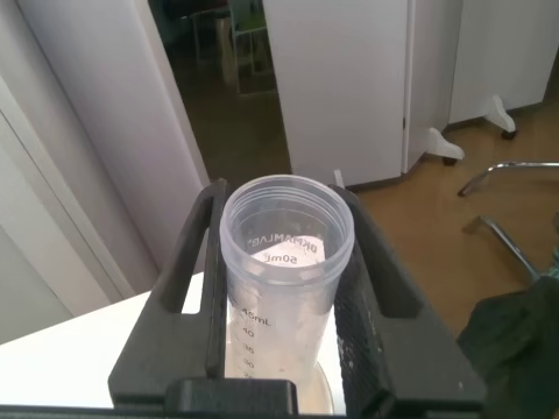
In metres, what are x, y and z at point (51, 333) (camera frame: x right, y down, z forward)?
(-0.180, 0.098, 0.281)

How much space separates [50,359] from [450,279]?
106.1cm

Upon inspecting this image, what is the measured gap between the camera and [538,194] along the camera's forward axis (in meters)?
1.291

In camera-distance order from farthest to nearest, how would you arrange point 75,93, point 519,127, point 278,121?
point 278,121
point 519,127
point 75,93

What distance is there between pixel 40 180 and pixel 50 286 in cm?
43.3

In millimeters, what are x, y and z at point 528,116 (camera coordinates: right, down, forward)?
(1002, -374, 1621)

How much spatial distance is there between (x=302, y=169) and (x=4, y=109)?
3.132 feet

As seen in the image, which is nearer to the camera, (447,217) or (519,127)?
(447,217)

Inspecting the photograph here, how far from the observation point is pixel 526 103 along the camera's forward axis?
1638 mm

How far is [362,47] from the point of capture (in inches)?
44.61

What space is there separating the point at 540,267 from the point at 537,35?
2.982ft

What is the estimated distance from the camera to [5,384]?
251mm

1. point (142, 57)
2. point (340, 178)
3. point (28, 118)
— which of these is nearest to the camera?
point (28, 118)

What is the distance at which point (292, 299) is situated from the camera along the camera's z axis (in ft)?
0.314

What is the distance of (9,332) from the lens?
104.3 cm

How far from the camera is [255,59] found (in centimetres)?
247.3

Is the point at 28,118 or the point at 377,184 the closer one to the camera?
the point at 28,118

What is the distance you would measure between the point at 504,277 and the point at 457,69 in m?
0.848

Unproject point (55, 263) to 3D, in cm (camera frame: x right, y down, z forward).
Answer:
(-52.4, 12.7, 83.4)

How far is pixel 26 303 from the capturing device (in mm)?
977

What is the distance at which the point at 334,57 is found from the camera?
114.1cm

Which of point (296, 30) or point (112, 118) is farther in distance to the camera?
point (296, 30)

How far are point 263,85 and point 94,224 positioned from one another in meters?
1.865
